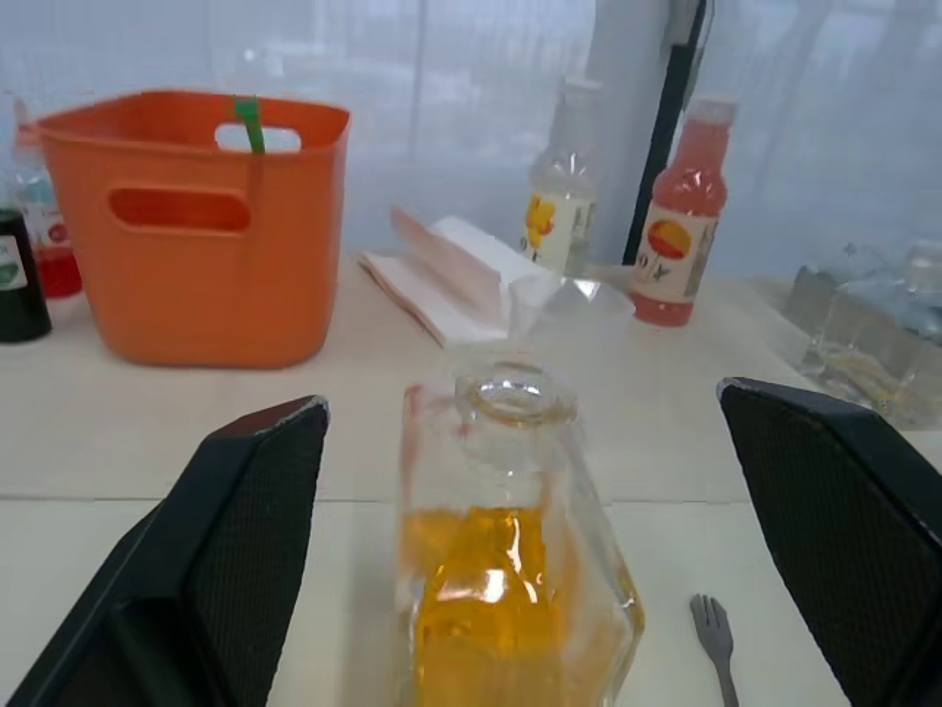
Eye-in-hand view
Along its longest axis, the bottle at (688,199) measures 19.5 centimetres.
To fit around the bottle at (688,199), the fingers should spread 5.7 centimetres.
